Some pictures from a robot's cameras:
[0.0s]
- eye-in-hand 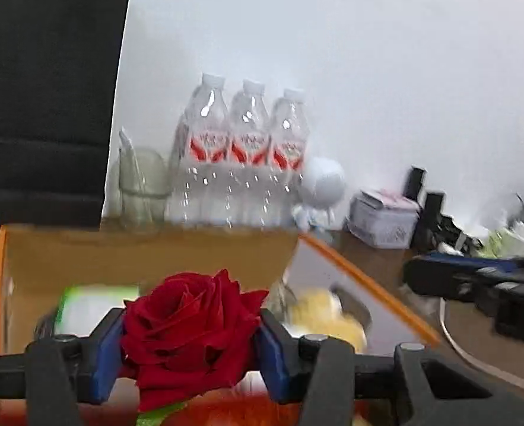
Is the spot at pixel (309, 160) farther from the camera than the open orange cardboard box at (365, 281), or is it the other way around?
It would be the spot at pixel (309, 160).
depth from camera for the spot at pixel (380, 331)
The spot at pixel (380, 331) sits about 40.1cm away.
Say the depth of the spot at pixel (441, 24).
About 75.2cm.
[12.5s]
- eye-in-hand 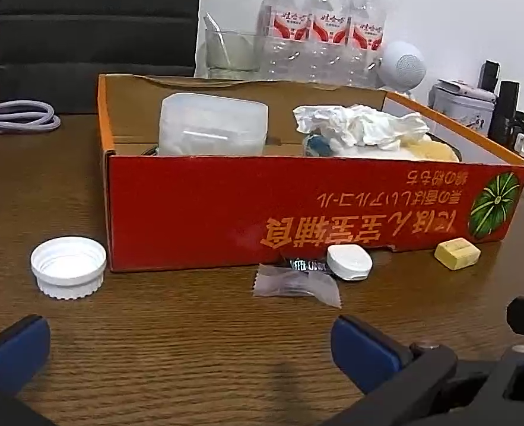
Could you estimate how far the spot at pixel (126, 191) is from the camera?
Looks like 22.0cm.
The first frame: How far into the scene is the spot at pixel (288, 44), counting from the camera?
I'd say 65.8cm.
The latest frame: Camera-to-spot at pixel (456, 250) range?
Estimated at 30.4cm.
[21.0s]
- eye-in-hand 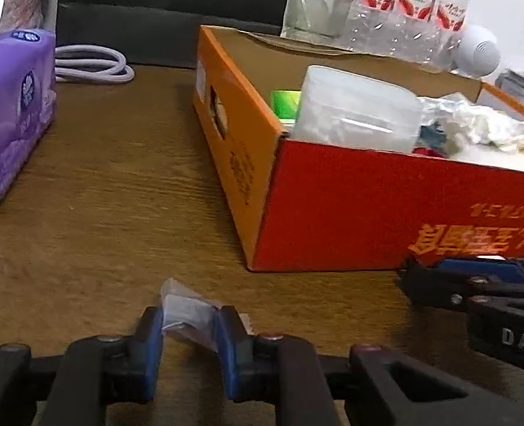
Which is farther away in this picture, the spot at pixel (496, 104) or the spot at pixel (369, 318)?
The spot at pixel (496, 104) is further away.
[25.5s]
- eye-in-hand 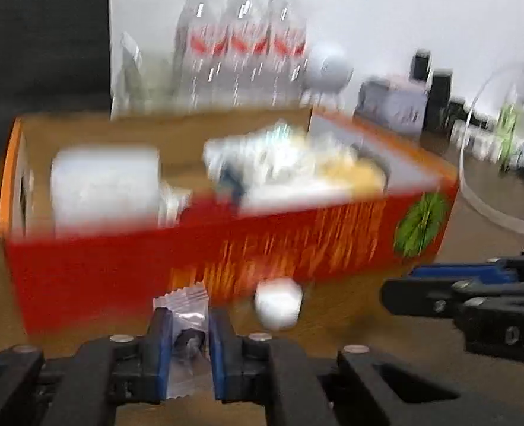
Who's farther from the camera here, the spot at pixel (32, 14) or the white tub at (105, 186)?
That would be the spot at pixel (32, 14).
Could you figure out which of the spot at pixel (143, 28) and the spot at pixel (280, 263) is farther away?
The spot at pixel (143, 28), by depth.
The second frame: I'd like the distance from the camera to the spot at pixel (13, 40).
Somewhere near 45.3cm.
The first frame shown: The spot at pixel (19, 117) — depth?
Approximately 44.6cm.
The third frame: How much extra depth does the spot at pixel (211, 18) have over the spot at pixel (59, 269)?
Something like 27.8cm.
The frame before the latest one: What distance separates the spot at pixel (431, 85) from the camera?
About 44.0cm.
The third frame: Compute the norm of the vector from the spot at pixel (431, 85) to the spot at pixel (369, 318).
32.6cm or so.
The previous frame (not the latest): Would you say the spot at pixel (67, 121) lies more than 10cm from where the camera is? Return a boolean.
true
